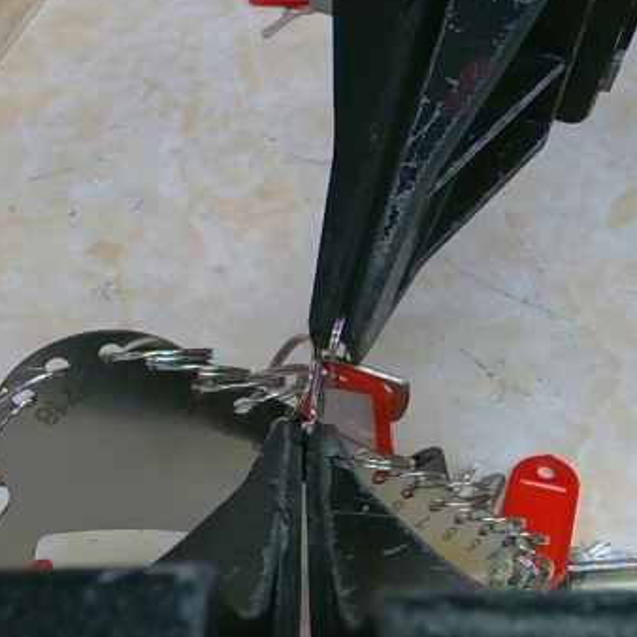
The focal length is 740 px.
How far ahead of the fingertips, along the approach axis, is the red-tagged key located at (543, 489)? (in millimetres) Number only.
38
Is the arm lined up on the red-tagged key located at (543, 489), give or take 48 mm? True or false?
False.
